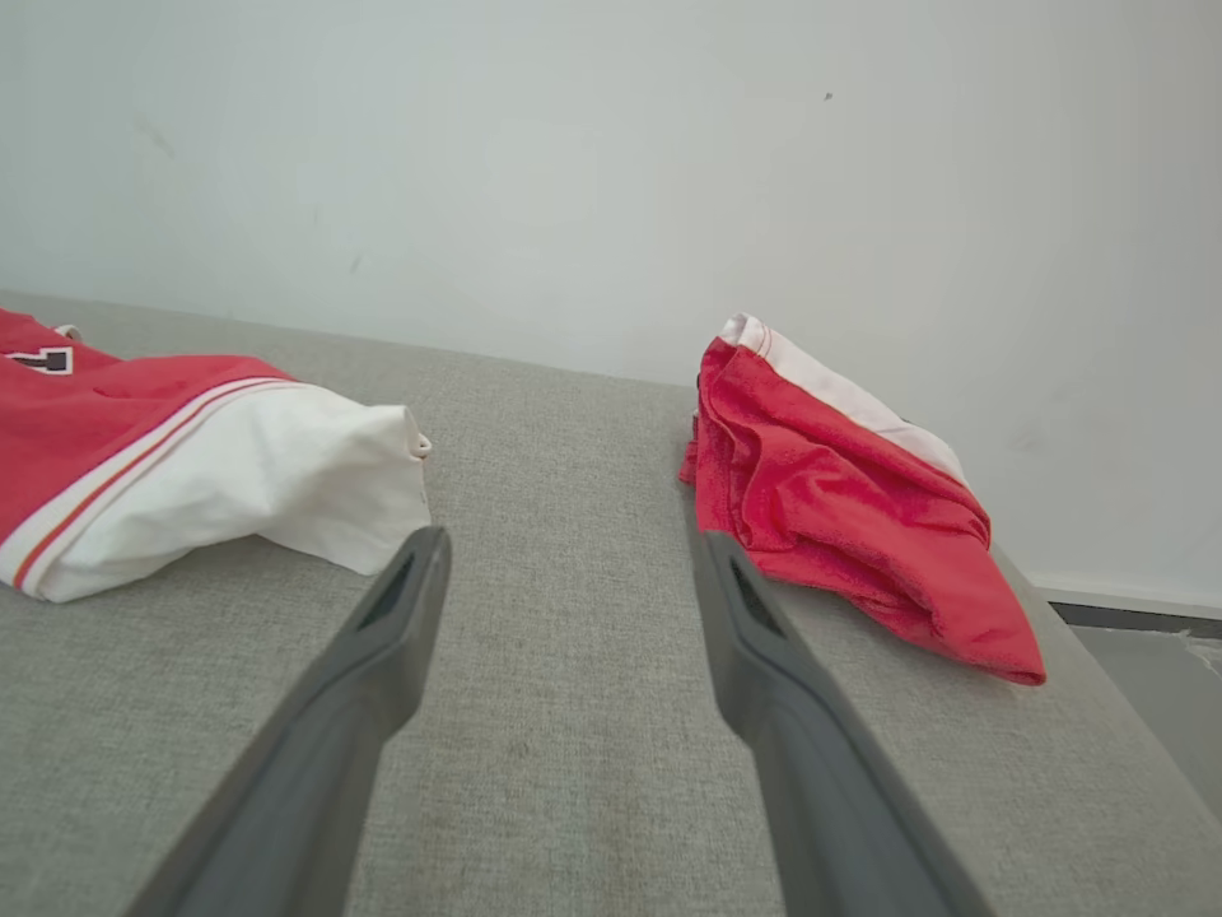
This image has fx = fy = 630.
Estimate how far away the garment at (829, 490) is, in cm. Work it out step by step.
Actual size ≈ 15.9 cm
Edges: (699, 405), (1027, 620)
Size in the image = √((1027 − 699)² + (620 − 405)²) = 392 px
Distance = focal length × actual size ÷ size in the image = 630 × 15.9 ÷ 392 = 25.6 cm
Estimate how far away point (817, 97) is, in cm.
50.9
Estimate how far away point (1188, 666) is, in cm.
85.2
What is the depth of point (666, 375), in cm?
64.1
